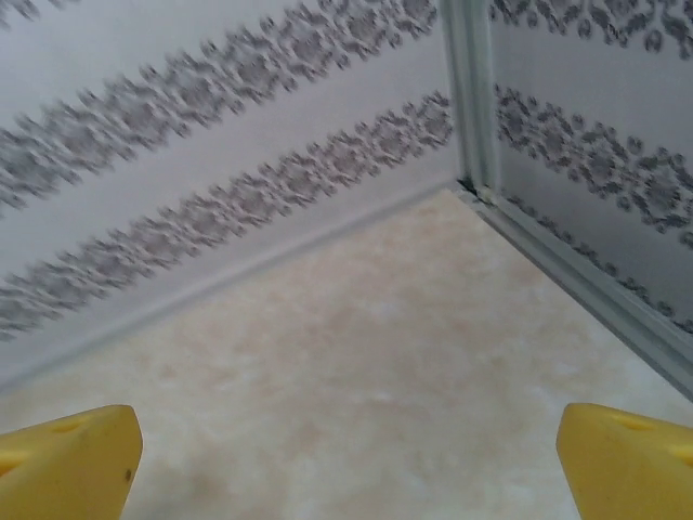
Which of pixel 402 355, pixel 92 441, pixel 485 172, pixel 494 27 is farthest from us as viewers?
pixel 485 172

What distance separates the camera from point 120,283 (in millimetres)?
498

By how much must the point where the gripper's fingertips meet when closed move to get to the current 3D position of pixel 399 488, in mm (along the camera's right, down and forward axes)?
(35, 118, 198)

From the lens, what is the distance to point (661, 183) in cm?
31.3

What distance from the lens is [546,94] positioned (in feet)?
1.30

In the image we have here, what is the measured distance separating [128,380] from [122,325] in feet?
0.34

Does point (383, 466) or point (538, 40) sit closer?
point (383, 466)

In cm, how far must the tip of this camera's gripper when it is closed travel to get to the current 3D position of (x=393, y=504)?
23.1

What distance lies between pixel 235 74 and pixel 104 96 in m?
0.12

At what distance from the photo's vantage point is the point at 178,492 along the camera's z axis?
334 millimetres

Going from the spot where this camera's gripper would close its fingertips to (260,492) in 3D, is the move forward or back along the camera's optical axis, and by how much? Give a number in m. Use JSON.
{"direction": "forward", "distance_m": 0.222}

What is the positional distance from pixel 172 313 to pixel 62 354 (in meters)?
0.14

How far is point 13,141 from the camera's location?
39.1cm

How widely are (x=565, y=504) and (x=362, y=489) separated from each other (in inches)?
5.11

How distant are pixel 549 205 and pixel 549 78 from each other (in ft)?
0.45

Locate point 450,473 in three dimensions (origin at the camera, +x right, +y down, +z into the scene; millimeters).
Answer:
(71, 143, 289)

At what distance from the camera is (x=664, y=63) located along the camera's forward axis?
27.4 centimetres

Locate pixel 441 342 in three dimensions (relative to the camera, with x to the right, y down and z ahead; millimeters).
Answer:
(82, 68, 369)

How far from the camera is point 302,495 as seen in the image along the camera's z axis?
306 mm

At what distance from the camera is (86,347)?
0.51 meters

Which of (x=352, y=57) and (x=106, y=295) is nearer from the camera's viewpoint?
(x=352, y=57)

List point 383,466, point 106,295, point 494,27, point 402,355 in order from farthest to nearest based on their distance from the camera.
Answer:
point 106,295 → point 494,27 → point 402,355 → point 383,466

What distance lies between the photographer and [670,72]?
27.2 centimetres

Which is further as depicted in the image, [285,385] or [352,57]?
[352,57]

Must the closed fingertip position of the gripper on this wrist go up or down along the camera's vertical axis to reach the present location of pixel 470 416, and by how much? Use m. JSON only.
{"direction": "down", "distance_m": 0.077}

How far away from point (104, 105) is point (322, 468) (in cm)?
37.7

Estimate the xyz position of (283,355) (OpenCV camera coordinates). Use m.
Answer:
(-0.061, 0.087, 0.408)
